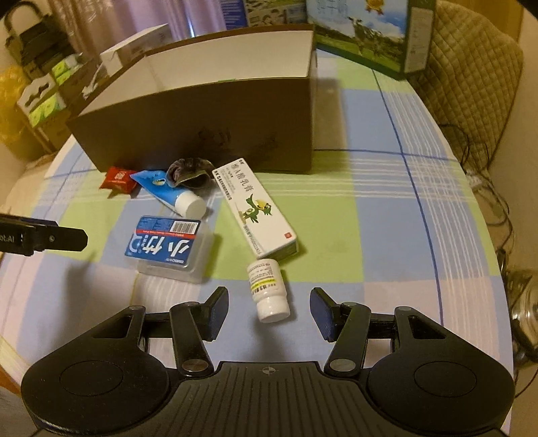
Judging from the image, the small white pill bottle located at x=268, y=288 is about 5.2 centimetres long.
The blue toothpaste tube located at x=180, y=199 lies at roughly 25.3 centimetres from the camera.
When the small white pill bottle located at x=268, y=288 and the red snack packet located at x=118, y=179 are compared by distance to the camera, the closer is the small white pill bottle.
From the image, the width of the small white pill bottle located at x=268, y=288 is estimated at 2.7 centimetres.
